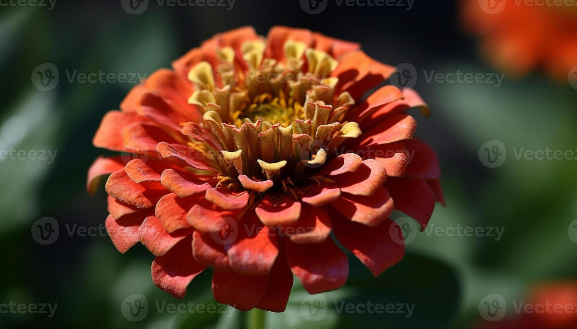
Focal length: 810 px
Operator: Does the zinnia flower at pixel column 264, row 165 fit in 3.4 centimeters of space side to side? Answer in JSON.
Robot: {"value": false}
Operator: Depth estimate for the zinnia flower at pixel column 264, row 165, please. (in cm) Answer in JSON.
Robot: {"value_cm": 16.7}
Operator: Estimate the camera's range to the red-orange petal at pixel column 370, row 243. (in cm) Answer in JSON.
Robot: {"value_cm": 16.3}
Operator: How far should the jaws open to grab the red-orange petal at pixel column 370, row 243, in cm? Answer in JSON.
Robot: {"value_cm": 1.0}
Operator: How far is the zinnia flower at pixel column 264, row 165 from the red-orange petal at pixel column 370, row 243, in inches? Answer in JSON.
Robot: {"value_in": 1.1}
